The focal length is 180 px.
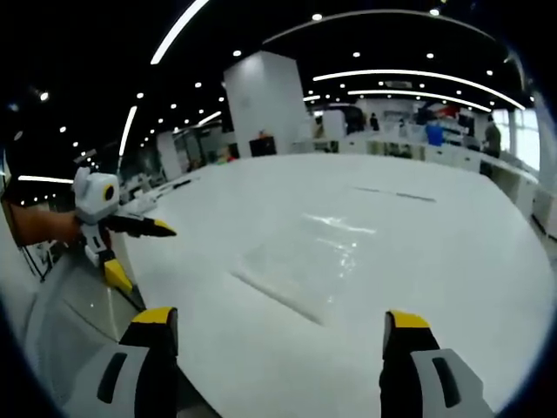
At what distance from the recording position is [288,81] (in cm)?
238.7

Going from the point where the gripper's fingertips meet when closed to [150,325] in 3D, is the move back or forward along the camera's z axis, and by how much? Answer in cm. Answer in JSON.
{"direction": "back", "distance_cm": 6.8}

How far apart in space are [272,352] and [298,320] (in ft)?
0.162

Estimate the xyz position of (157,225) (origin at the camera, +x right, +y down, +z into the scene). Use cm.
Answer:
(-20.2, 0.7, 25.9)

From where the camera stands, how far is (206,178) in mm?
1070

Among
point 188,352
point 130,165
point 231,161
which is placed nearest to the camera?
point 188,352

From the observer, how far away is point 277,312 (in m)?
0.204

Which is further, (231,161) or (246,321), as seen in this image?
(231,161)

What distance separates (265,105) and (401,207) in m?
2.648

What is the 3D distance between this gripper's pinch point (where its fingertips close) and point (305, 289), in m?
0.110

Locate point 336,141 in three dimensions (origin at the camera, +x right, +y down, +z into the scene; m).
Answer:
(0.764, -1.074, 2.226)

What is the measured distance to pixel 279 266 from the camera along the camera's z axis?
280 mm

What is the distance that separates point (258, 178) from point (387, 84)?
584.4 centimetres

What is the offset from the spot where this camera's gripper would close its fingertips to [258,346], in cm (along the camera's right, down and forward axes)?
(-3.4, 7.9, 3.7)

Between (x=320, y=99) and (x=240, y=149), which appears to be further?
(x=320, y=99)

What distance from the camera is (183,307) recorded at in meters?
0.221

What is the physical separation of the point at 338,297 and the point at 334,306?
1.4 cm

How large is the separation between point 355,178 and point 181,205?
0.679m

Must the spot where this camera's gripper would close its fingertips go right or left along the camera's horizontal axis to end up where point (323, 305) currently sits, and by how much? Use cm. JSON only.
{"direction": "right", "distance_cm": 4.2}

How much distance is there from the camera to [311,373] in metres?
0.129

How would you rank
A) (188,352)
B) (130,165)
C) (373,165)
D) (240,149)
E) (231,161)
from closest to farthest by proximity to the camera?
(188,352) < (373,165) < (231,161) < (240,149) < (130,165)

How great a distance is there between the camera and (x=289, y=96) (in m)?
2.492

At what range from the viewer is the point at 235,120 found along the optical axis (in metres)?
2.680

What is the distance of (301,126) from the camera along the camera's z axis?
96.51 inches

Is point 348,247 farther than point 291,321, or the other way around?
point 348,247

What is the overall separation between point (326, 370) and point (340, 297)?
9.6 cm

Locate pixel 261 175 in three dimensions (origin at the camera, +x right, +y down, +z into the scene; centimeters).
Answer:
(-8.4, -21.6, 84.3)
